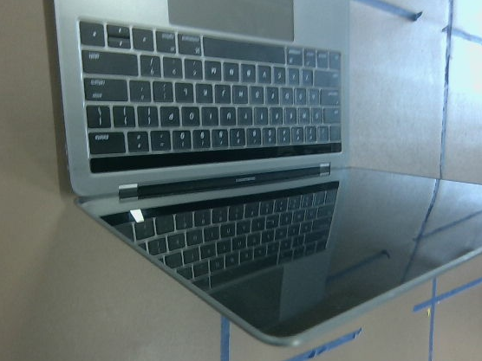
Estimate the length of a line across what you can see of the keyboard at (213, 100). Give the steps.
Actual size ≈ 10.3 cm
Edge pixels: (209, 36), (218, 161)
Size in the image = √((218 − 209)² + (161 − 36)²) = 125 px
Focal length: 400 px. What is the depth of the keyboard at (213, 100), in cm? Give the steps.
Depth = focal length × actual size ÷ size in the image = 400 × 10.3 ÷ 125 = 33.0 cm
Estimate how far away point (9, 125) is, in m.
0.261
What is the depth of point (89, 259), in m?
0.299
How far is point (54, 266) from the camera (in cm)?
28.4
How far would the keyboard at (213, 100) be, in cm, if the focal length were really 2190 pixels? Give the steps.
Depth = focal length × actual size ÷ size in the image = 2190 × 10.3 ÷ 125 = 180.5 cm
